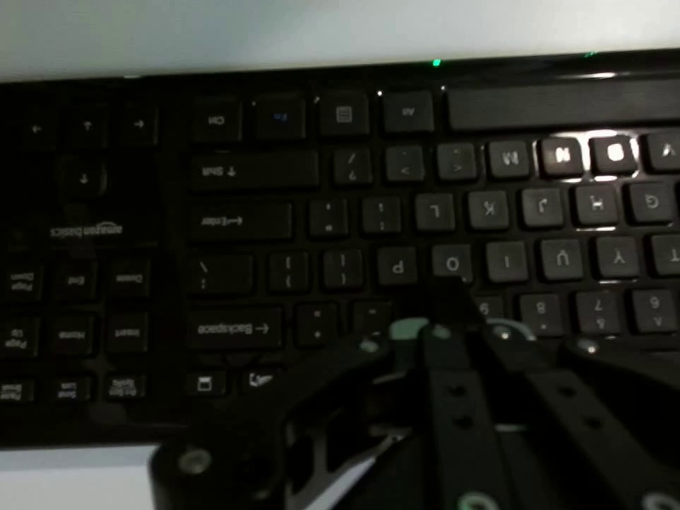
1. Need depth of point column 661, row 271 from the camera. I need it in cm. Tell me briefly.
The z-distance from the camera to point column 661, row 271 is 17.5 cm.
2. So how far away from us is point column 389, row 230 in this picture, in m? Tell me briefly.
Relative to the camera, point column 389, row 230 sits at a depth of 0.182 m.
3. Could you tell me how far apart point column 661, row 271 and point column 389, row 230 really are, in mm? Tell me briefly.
A string stretched from point column 661, row 271 to point column 389, row 230 would measure 93 mm.
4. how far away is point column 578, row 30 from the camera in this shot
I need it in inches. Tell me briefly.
The distance between the lens and point column 578, row 30 is 8.3 in.
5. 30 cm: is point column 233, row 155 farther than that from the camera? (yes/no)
No.
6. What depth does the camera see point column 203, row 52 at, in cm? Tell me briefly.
From the lens, point column 203, row 52 is about 21.6 cm away.
